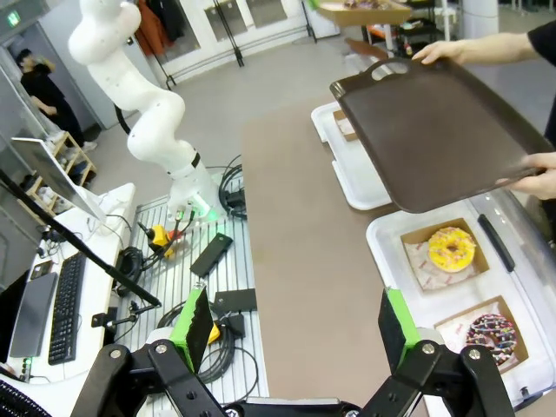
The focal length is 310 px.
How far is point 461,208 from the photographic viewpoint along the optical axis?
60.3 centimetres

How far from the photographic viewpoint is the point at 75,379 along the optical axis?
69.0 centimetres

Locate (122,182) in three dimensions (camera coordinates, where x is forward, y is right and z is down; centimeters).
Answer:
(288.9, -155.8, -32.8)

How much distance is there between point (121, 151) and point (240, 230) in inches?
121.60

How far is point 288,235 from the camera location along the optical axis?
711 mm

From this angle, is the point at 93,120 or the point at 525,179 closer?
the point at 525,179

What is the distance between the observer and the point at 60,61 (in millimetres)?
3253

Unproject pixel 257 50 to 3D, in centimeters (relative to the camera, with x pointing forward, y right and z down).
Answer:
(391.4, -28.2, -226.2)

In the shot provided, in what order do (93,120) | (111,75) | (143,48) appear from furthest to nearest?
(93,120) > (143,48) > (111,75)

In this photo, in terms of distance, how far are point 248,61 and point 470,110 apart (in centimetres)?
382.7

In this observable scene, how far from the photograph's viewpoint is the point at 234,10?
11.395ft

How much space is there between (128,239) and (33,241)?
6.659 feet

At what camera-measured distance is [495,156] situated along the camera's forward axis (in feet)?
1.345

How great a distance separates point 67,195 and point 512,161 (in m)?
1.277

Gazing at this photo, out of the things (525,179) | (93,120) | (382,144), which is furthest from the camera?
(93,120)

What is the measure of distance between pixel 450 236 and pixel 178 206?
809mm

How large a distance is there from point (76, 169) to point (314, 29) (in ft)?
11.128

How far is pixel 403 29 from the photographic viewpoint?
245.1 centimetres

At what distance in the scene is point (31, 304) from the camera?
931mm

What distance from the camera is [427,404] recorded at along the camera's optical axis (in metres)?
0.386

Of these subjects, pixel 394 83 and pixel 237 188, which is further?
pixel 237 188

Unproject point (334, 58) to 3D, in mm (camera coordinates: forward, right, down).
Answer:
(3133, 625, -1727)

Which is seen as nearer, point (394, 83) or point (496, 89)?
point (394, 83)
